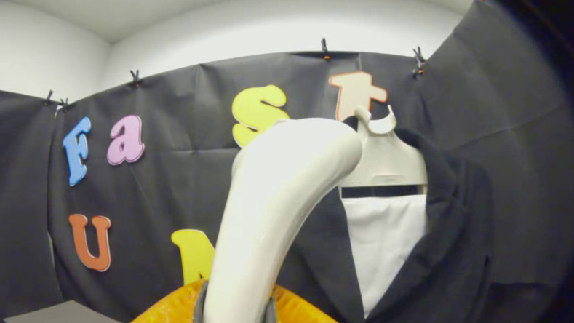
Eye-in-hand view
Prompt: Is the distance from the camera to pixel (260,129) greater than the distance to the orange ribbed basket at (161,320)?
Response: Yes.

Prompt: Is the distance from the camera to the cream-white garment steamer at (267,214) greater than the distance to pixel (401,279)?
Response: No.

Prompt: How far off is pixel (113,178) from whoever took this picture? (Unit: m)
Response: Maybe 0.749 m.

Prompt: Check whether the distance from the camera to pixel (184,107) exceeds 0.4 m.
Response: Yes.

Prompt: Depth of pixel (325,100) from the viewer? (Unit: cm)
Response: Estimated at 74.4 cm.

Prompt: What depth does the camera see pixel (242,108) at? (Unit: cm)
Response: It's about 75.4 cm away.

